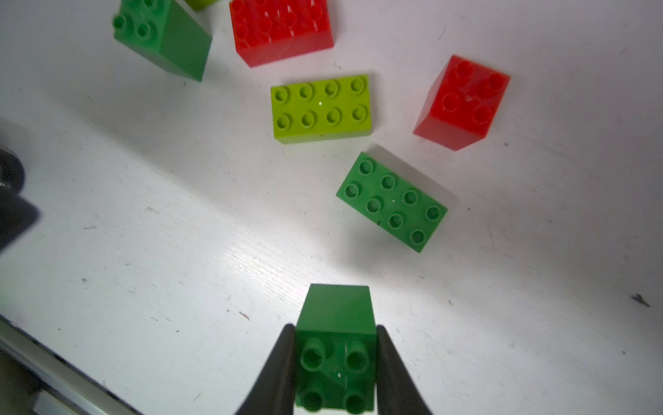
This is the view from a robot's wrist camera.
front-most of the green square brick at (323, 110), the square dark-green plastic brick at (335, 330): square dark-green plastic brick
measured distance the square dark-green plastic brick at (335, 330) to the green square brick at (323, 110) (mm): 119
the green square brick at (323, 110) len (mm): 63
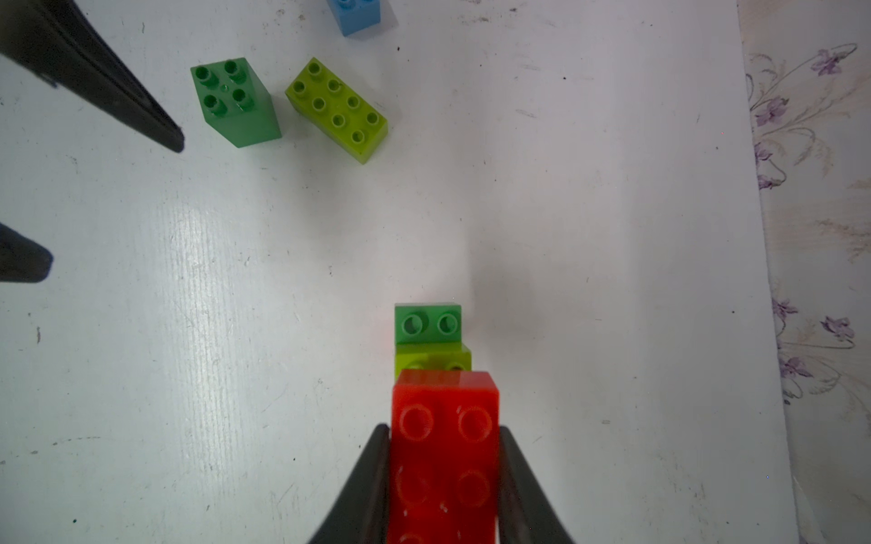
front-most of the red lego brick at (446, 403), the lime brick at (322, 97): red lego brick
measured distance the red lego brick at (446, 403) to the lime brick at (322, 97) (mm): 210
